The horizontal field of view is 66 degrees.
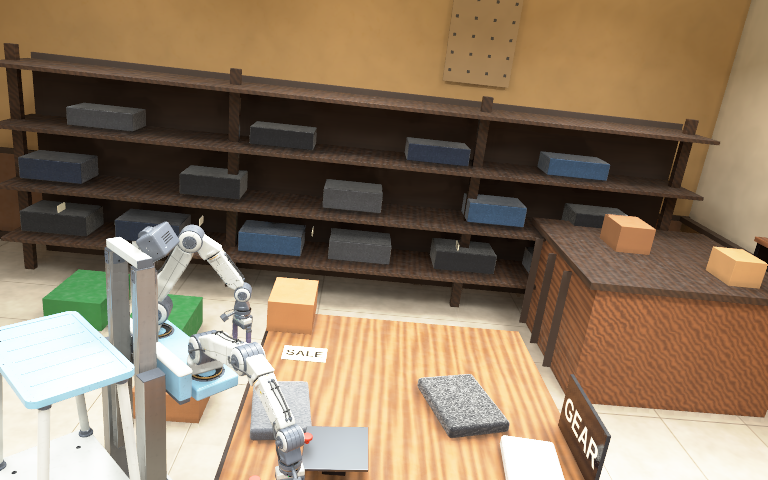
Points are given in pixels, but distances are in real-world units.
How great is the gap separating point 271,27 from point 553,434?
163.95 inches

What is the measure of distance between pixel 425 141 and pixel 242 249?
1760 mm

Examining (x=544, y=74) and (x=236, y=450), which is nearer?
(x=236, y=450)

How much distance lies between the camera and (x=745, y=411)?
4094 mm

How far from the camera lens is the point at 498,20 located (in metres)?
5.13

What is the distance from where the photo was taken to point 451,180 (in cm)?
524.4

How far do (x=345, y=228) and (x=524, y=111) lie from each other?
1874 mm

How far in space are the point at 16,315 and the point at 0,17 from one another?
8.620ft

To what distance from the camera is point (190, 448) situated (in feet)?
10.47

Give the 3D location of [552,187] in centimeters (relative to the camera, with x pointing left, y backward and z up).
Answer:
(-151.2, -529.0, 47.1)

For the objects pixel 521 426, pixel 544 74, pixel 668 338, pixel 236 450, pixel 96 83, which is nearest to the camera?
pixel 236 450

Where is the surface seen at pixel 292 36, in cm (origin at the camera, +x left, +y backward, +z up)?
(80.0, -515.3, 177.8)

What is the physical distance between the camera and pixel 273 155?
4527mm

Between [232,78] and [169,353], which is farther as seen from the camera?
[232,78]

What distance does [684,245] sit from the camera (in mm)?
4732

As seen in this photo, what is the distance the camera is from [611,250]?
4389 mm

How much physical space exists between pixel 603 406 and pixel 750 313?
3.681 feet

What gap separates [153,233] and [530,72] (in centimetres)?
422.4

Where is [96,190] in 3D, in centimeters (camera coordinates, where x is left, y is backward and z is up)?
(228.7, -469.1, 39.4)

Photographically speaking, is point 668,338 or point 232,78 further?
point 232,78

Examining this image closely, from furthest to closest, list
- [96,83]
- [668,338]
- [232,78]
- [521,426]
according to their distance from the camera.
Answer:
[96,83] > [232,78] > [668,338] > [521,426]

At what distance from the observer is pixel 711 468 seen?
3.52 metres

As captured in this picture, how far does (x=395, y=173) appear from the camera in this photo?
205.12 inches
